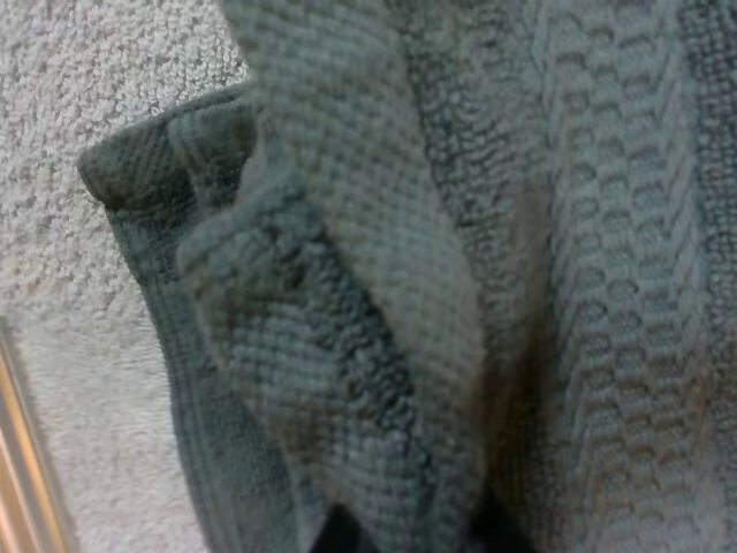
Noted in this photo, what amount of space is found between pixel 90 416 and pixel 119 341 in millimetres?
26

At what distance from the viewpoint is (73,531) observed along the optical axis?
207 millimetres

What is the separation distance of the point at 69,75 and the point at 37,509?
0.124 metres

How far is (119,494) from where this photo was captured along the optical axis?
20.1cm

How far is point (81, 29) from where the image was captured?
0.531 feet

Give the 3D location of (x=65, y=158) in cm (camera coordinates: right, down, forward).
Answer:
(-7.7, -3.1, 17.2)

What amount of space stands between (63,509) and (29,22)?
0.437 feet

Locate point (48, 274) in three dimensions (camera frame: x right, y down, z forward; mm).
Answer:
(-86, -3, 182)

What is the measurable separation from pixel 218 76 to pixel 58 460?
11.8 centimetres

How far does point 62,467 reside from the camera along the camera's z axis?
0.658 feet

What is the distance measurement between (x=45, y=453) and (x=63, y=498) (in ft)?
0.049

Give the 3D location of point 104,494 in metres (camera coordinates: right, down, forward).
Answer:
(-0.079, 0.059, 0.202)

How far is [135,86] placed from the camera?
0.539 feet

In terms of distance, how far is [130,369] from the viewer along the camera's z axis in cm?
18.7

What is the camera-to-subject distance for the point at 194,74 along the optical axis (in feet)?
0.530

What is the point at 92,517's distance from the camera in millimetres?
205

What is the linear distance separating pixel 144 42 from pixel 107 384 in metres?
0.089

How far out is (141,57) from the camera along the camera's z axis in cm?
16.2
